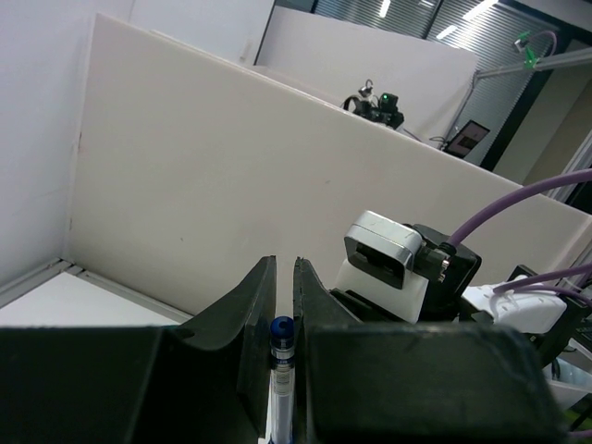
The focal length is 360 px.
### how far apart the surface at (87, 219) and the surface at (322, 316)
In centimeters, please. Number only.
93.4

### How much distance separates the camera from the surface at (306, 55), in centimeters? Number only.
187.5

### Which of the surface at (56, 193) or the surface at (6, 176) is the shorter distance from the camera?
surface at (6, 176)

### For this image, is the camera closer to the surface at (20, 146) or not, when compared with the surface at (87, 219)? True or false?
True.

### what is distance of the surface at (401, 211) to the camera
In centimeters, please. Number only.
73.9

